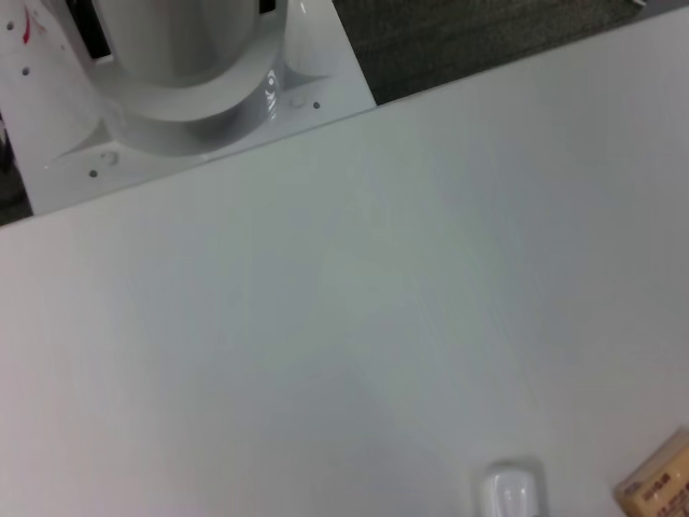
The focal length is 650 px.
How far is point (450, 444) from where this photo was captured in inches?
7.49

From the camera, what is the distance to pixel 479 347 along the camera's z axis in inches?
7.80

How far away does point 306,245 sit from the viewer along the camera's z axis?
198 millimetres

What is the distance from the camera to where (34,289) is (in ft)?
0.604

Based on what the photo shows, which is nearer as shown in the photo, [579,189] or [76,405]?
[76,405]

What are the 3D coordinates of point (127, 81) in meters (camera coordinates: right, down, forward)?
(-0.215, -0.172, 0.632)

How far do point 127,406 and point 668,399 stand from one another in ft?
0.526

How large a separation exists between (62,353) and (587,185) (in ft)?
0.552

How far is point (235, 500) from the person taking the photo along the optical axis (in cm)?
17.9

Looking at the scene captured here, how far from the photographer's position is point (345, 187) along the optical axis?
0.669 ft

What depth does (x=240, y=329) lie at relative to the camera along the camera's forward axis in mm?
189

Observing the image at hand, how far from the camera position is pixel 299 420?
186 mm

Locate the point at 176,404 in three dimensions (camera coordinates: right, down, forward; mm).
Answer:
(-49, 40, 182)

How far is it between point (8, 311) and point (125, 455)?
5.1 centimetres

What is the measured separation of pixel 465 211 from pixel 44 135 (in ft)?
2.170

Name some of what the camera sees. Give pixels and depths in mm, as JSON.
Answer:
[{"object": "tan eraser", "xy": [656, 492], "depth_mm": 183}]

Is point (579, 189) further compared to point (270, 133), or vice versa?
point (270, 133)

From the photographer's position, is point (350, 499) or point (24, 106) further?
point (24, 106)
